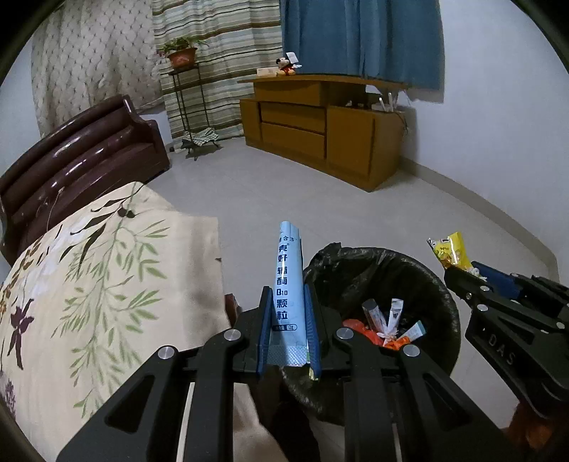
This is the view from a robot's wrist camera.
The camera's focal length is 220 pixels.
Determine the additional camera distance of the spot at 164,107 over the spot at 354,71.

approximately 64.4 cm

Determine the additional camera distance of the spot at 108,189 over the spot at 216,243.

approximately 109.8 cm

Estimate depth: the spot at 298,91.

approximately 116.3 cm

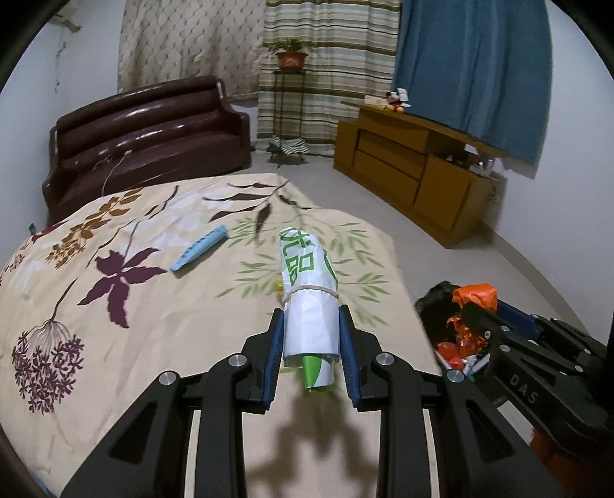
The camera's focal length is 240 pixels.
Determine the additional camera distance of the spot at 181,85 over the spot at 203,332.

approximately 139.7 cm

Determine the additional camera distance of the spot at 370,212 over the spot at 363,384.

approximately 150.5 cm

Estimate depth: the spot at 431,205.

approximately 133.1 cm

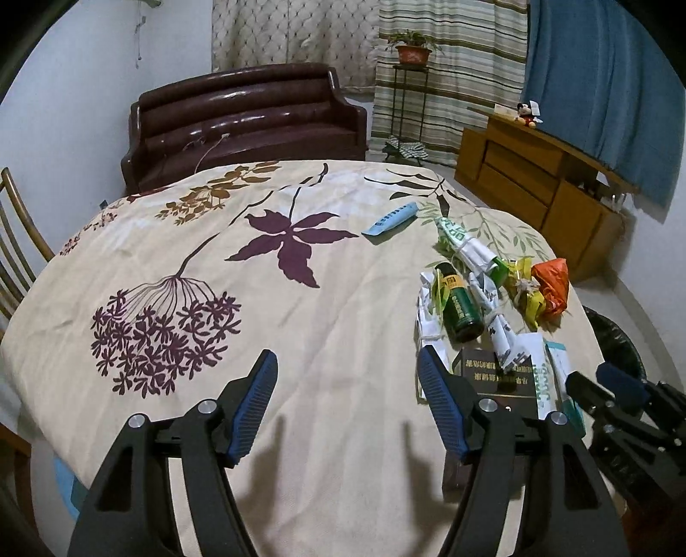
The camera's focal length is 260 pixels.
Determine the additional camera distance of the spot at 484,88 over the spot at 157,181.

approximately 27.9 cm

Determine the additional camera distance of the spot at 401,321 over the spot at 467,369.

approximately 5.2 cm

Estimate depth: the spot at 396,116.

approximately 201.2 cm

